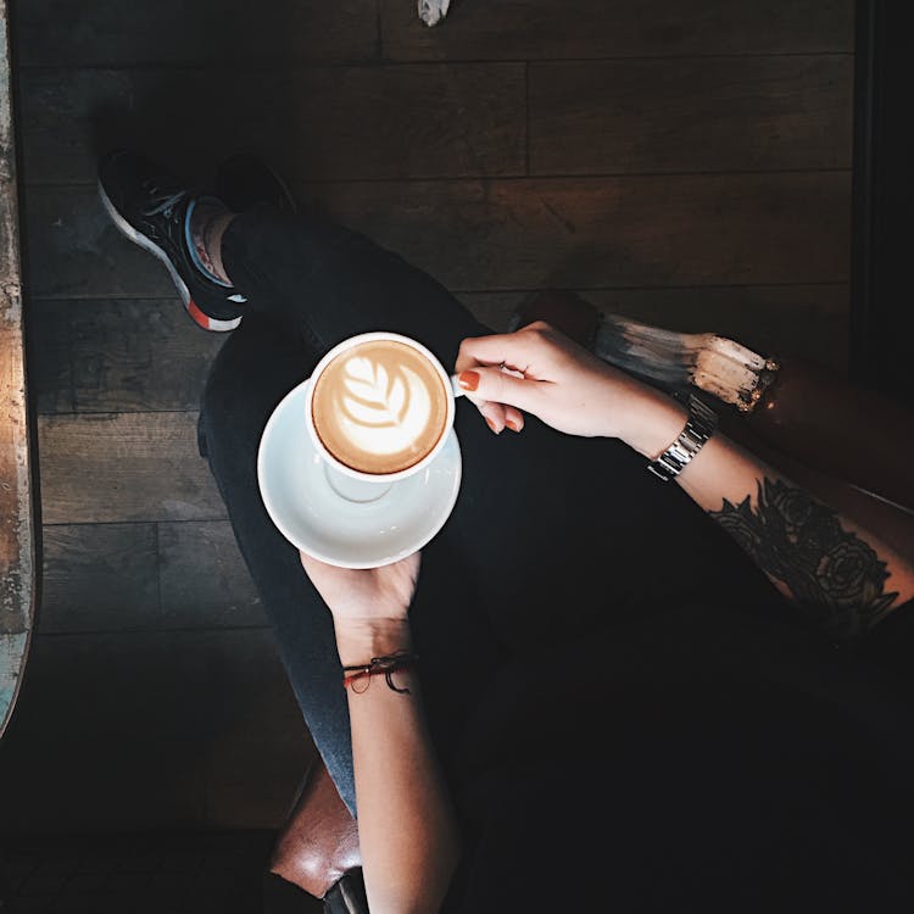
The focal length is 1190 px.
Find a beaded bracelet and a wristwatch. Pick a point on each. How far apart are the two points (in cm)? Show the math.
Beaded bracelet: at (378, 668), depth ≈ 92.4 cm
Wristwatch: at (686, 440), depth ≈ 91.6 cm
Gap across the image ≈ 29.6 cm
Depth gap = 92.4 - 91.6 = 0.8 cm
Distance = sqrt(gap across the image^2 + depth gap^2) = sqrt(29.6^2 + 0.8^2) = 29.6 cm
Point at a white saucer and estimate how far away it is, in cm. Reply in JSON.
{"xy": [338, 514], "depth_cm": 86.4}
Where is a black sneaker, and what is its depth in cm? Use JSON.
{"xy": [165, 233], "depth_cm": 120.4}
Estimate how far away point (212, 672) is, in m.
1.342
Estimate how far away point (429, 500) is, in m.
0.861
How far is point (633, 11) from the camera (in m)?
1.298
